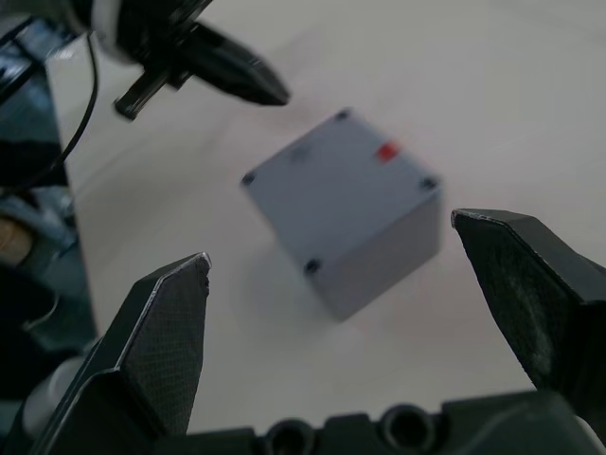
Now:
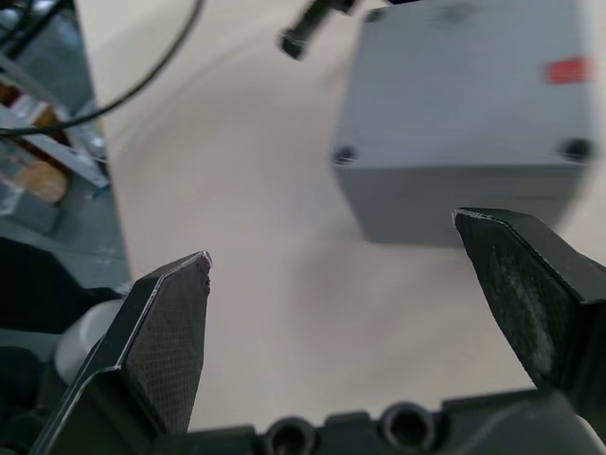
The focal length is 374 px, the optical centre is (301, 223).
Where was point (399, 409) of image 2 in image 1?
on the gripper
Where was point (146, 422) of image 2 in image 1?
on the gripper
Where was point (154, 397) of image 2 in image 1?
on the gripper
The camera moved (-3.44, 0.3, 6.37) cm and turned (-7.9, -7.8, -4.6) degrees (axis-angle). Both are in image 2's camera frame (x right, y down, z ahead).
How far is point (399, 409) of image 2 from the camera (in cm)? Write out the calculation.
Same point in image 1: it moves with the camera, so can't triangulate
Estimated depth ≈ 5.4 cm
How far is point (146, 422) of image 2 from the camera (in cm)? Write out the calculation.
Same point in image 1: it moves with the camera, so can't triangulate
Estimated depth ≈ 6.4 cm
